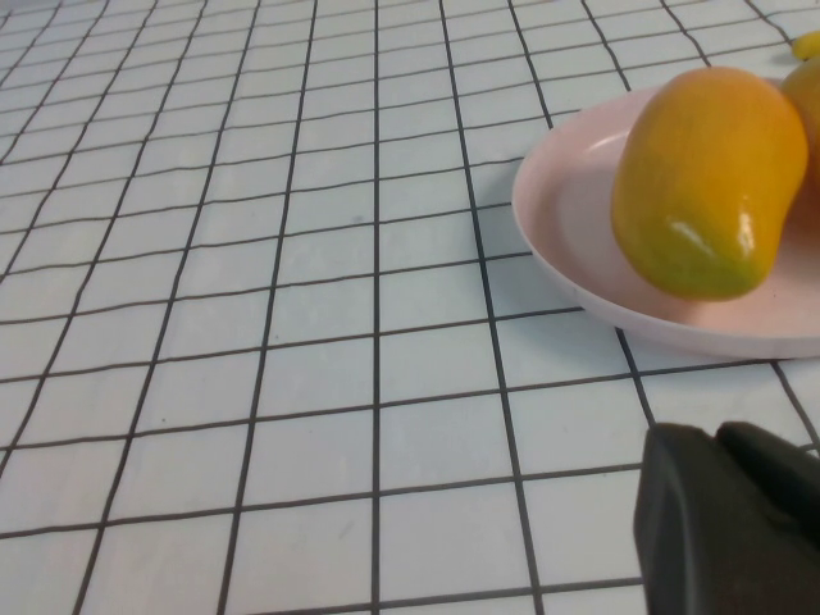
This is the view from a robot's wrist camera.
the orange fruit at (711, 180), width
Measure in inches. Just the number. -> 2.4
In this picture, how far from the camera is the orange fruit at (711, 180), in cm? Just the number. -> 26.2
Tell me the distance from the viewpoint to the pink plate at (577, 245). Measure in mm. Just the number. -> 332
